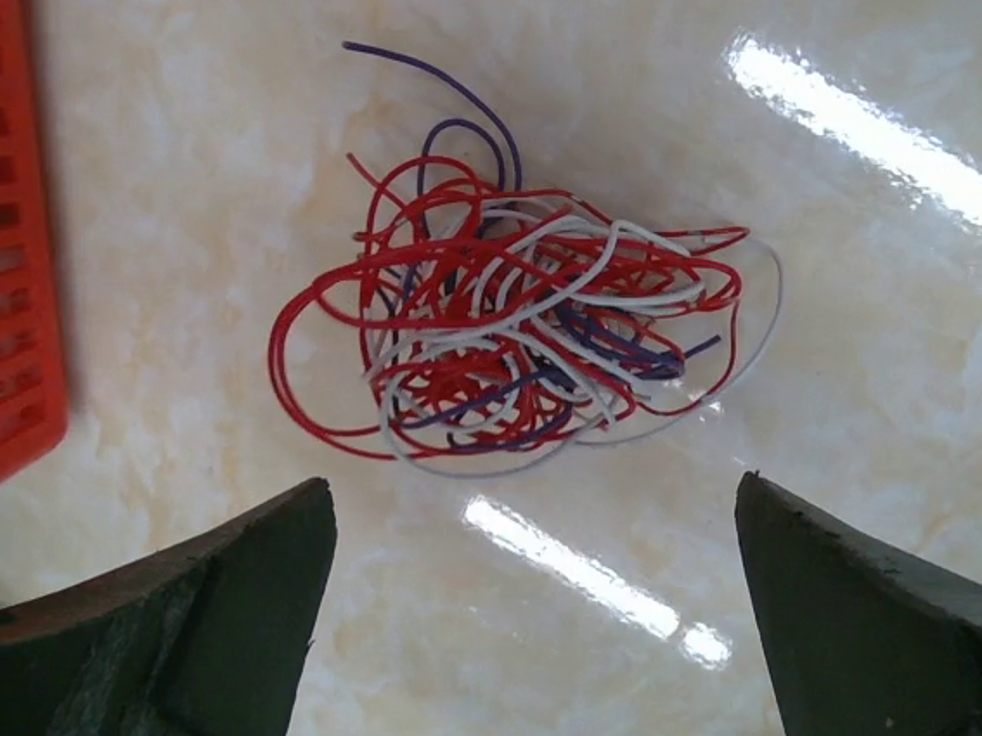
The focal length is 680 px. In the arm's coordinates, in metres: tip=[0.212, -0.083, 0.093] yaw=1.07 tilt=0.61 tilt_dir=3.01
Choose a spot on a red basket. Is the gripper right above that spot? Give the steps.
Red basket: pixel (32, 383)
Spot straight below the gripper: (599, 389)
Offset right in the picture: about -0.201 m
Offset up in the picture: about -0.005 m
Picture right, in the arm's axes = (cos(yaw), sin(yaw)) = (cos(1.07), sin(1.07)) = (0.480, 0.877)
Picture up, in the arm's axes = (-sin(yaw), cos(yaw)) = (-0.877, 0.480)
Move = offset right * picture right + offset up * picture up = -0.201 * (0.480, 0.877) + (-0.005) * (-0.877, 0.480) = (-0.092, -0.179) m
Goal = tip + move = (0.212, -0.083) + (-0.092, -0.179) = (0.120, -0.262) m
Length of the move = sqrt((-0.092)^2 + (-0.179)^2) = 0.201 m
Lined up (within 0.02 m)? 0.201 >= 0.02, so no
